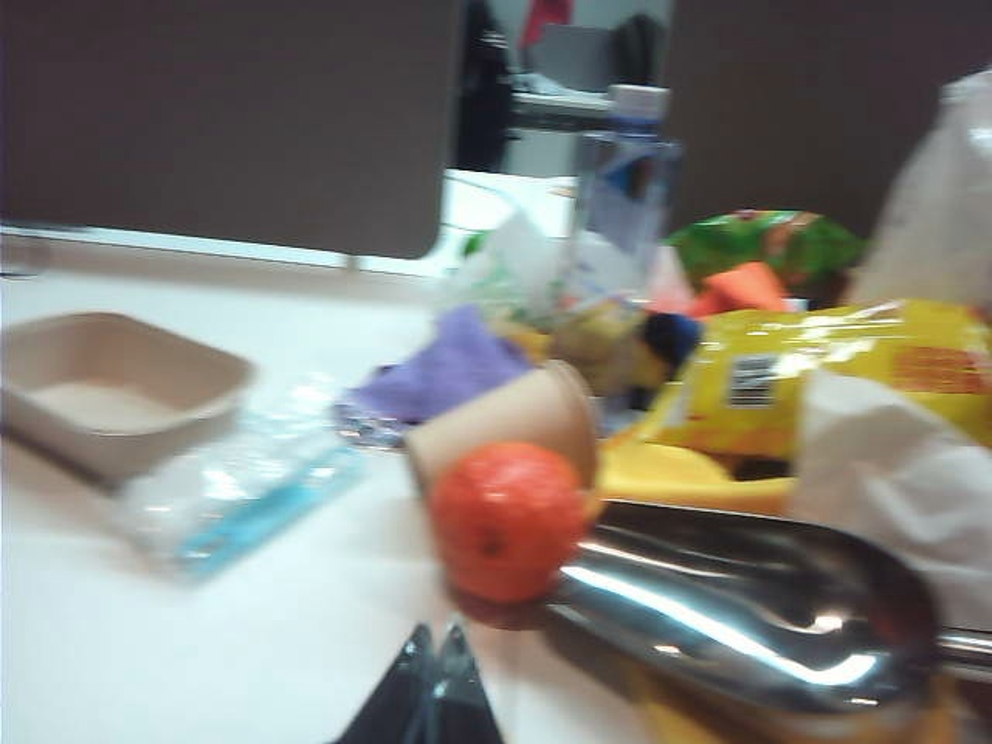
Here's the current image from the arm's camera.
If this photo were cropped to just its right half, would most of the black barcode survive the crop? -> yes
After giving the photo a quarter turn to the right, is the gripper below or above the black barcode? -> above
